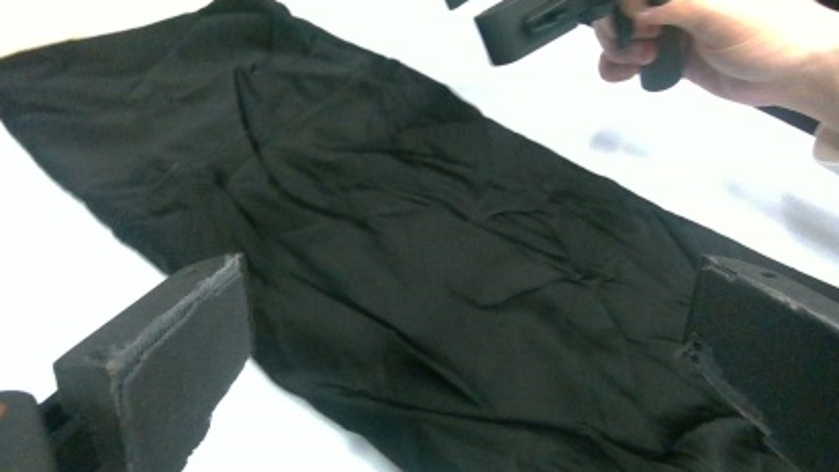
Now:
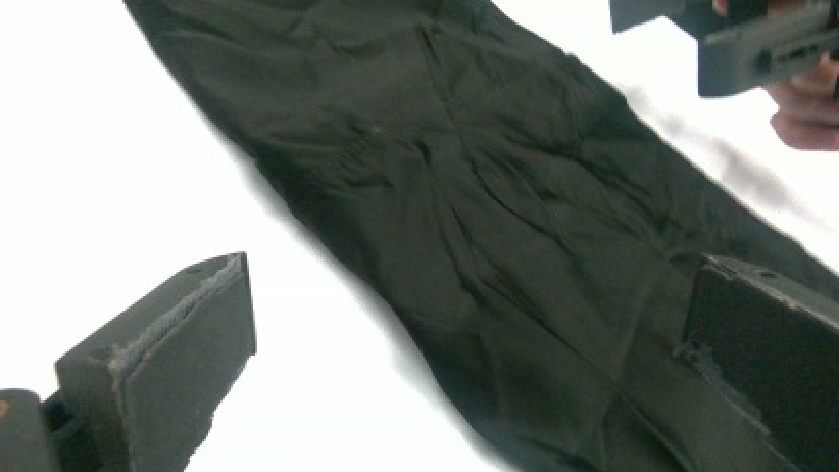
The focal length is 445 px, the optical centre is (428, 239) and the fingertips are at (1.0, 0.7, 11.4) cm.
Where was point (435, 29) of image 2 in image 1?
[255, 67]
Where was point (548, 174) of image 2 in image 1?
[356, 170]
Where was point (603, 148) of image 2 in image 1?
[424, 135]
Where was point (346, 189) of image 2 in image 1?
[150, 218]
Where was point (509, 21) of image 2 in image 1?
[338, 41]
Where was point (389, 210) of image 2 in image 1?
[186, 227]
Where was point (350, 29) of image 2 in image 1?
[185, 80]
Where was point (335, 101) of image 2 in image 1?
[151, 148]
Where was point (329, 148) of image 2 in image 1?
[139, 188]
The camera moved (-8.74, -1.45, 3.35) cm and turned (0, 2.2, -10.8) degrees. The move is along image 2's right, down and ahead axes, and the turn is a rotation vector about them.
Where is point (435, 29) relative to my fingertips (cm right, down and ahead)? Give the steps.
Match in image 1: (255, 67)
Lens distortion: small
Without the rotation = (255, 67) rotated by (0, -2.2, 10.8) degrees = (271, 33)
Parallax in x = 271 - 435 = -164 px
Pixels from centre = 271 - 428 = -157 px
Depth = (focal length · move right - pixels from centre · move ahead) / parallax = (445 · (-8.74) - (-157) · 3.35) / (-164) = (-3889.3 - (-525.95)) / (-164) = -3363.35 / (-164) = 20.5 cm
Right of the camera = (x - centre x) · depth / focal length = (435 - 428) · 20.5 / 445 = 0.3 cm
Down from the camera = (y - centre y) · depth / focal length = (29 - 239) · 20.5 / 445 = -9.7 cm
From the fingertips = (right, down, depth) - fingertips = (0.3, -9.7, 20.5) - (1.0, 0.7, 11.4) = (-0.7, -10.4, 9.1) cm
Between the fingers? no
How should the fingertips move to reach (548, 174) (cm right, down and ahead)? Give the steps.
Match in image 1: (356, 170)
Lens distortion: small
Without the rotation = (356, 170) rotated by (0, -2.2, 10.8) degrees = (353, 156)
Parallax in x = 353 - 548 = -195 px
Pixels from centre = 353 - 428 = -75 px
Depth = (focal length · move right - pixels from centre · move ahead) / parallax = (445 · (-8.74) - (-75) · 3.35) / (-195) = (-3889.3 - (-251.25)) / (-195) = -3638.05 / (-195) = 18.7 cm
Right of the camera = (x - centre x) · depth / focal length = (548 - 428) · 18.7 / 445 = 5.0 cm
Down from the camera = (y - centre y) · depth / focal length = (174 - 239) · 18.7 / 445 = -2.7 cm
From the fingertips = (right, down, depth) - fingertips = (5.0, -2.7, 18.7) - (1.0, 0.7, 11.4) = (4.0, -3.4, 7.3) cm
Between the fingers? no
